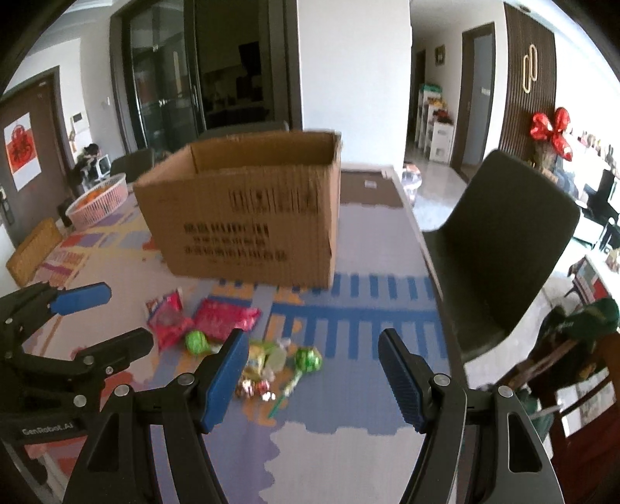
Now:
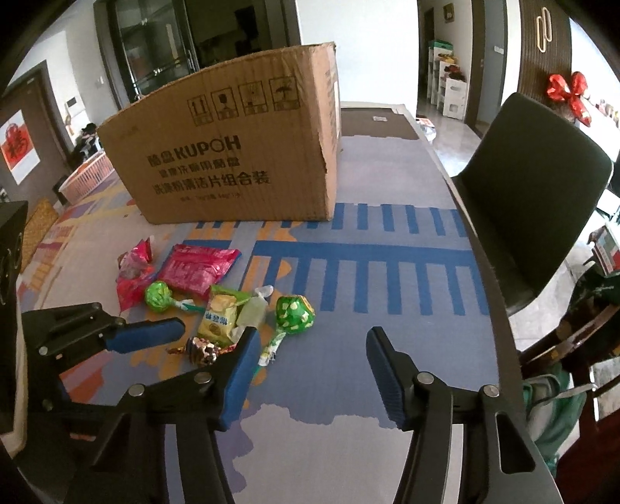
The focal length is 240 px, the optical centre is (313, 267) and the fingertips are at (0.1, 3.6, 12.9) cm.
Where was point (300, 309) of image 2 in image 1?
[313, 357]
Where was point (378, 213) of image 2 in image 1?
[366, 282]
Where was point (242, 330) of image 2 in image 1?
[270, 371]
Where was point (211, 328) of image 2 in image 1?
[247, 370]
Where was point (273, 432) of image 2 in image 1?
[294, 441]
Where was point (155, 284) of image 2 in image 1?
[194, 333]
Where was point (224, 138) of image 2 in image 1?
[256, 225]
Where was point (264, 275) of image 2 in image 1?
[282, 330]
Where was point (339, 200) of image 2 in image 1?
[336, 270]
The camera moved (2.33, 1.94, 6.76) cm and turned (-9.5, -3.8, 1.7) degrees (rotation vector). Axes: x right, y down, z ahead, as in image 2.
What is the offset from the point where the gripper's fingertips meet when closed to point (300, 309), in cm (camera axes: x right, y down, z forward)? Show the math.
Same point in image 1: (313, 357)
Lens distortion: small
With the camera's turn undone = (313, 357) rotated by (9.5, 3.8, -1.7) degrees = (331, 314)
Disparity in x = 331 - 300 = 31 px
Pixels from centre = 331 - 313 = 18 px
Depth = (focal length × move right - pixels from centre × move ahead) / disparity = (240 × 2.33 - 18 × 6.76) / 31 = (559.2 - 121.68) / 31 = 437.52 / 31 = 14.1 cm
Right of the camera = (x - centre x) × depth / focal length = (300 - 313) × 14.1 / 240 = -0.8 cm
Down from the camera = (y - centre y) × depth / focal length = (309 - 267) × 14.1 / 240 = 2.5 cm
Offset = (right, down, depth) - fingertips = (-0.8, 2.5, 14.1) - (0.1, 3.6, 12.9) = (-0.9, -1.1, 1.2) cm
Between the fingers? maybe
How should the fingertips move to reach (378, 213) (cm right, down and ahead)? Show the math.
Same point in image 1: (366, 282)
Lens distortion: too large to triangulate
Depth by eye ≈ 21.4 cm
Right of the camera ≈ 6.0 cm
Down from the camera ≈ -5.0 cm
Offset = (right, down, depth) - fingertips = (6.0, -5.0, 21.4) - (0.1, 3.6, 12.9) = (5.9, -8.6, 8.5) cm
Between the fingers? no
